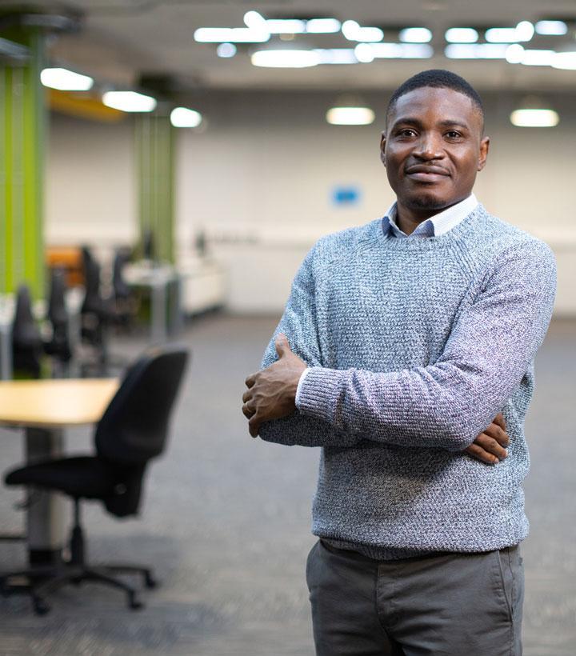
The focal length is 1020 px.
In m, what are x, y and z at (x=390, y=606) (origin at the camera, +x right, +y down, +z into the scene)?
(0.17, 0.45, 1.66)

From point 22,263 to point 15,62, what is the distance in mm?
1775

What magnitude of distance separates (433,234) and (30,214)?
7.91 m

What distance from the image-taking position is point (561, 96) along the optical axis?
1661cm

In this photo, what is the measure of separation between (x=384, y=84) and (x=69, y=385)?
12.7 metres

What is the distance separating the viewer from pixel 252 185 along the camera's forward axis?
1711 centimetres

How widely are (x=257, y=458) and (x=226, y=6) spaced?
4.59 m

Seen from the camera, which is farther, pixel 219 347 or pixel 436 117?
pixel 219 347

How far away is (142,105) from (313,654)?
10522 mm

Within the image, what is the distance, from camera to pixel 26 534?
4.57m

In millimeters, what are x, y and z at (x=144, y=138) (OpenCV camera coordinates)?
(-2052, -2703, 14547)

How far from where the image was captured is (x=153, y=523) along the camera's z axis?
512 centimetres

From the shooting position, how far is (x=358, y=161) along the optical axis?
1692 cm

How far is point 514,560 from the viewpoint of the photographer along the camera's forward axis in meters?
1.67

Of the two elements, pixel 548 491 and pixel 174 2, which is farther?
pixel 174 2

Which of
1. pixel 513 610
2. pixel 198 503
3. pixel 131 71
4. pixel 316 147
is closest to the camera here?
pixel 513 610

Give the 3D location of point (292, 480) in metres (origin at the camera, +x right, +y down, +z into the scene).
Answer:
(0.03, 0.90, 5.99)

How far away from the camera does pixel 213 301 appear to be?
16.2 m

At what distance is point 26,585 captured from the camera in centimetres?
412

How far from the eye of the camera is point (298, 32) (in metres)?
9.85

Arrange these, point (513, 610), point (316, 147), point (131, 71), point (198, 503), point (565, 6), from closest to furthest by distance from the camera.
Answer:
point (513, 610) < point (198, 503) < point (565, 6) < point (131, 71) < point (316, 147)

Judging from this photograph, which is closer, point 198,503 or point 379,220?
point 379,220

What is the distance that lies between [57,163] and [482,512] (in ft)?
54.2
